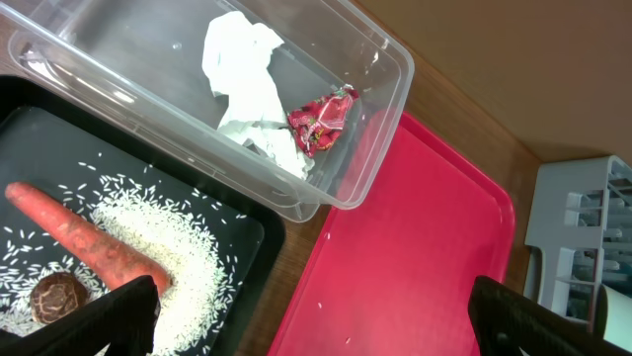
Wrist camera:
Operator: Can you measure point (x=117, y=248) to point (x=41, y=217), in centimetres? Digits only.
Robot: 6.0
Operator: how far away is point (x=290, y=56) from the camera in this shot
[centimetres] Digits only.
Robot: 38.6
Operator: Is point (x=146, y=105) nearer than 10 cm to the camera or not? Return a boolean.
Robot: false
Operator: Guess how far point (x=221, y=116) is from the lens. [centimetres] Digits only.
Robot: 34.0
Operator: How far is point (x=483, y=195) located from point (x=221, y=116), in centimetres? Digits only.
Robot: 40.8
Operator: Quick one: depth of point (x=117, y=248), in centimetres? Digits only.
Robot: 26.3
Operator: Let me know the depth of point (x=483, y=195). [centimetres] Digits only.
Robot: 50.1
